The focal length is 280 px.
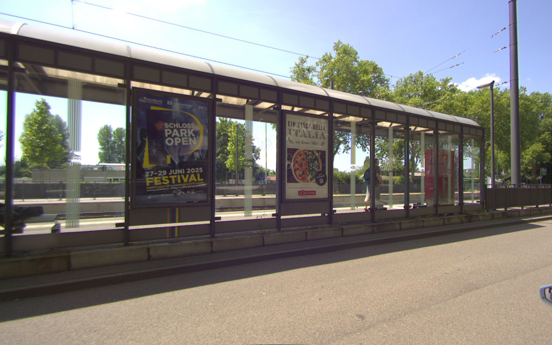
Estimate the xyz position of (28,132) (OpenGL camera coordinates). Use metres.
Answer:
(-23.17, 3.73, -26.24)

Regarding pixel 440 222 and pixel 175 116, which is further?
pixel 440 222

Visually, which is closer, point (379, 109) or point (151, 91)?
point (151, 91)

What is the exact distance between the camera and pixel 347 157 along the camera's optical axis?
6.80 metres

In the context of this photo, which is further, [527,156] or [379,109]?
[527,156]

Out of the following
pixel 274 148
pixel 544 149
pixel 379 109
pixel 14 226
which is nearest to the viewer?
pixel 14 226

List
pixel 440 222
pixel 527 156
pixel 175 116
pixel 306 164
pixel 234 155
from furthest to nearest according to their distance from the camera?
pixel 527 156
pixel 234 155
pixel 440 222
pixel 306 164
pixel 175 116

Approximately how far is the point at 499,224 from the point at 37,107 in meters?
35.9

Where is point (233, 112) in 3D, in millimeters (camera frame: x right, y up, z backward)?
(-1153, 1517, -7222)

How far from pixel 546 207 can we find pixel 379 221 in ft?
35.1

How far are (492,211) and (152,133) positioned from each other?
11203 millimetres

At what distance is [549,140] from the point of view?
63.5 meters

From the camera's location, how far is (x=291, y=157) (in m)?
6.00

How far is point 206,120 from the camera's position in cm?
503

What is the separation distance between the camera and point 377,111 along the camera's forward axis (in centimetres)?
732

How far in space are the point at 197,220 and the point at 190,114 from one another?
1785 millimetres

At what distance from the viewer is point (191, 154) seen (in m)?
4.92

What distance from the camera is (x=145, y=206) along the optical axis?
4.52 meters

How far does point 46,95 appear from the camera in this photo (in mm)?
5320

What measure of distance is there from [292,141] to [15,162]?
82644mm

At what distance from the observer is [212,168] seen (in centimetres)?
499

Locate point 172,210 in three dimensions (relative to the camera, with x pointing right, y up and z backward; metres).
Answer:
(-1.77, -0.59, -4.75)

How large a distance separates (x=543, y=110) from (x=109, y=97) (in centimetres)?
8763
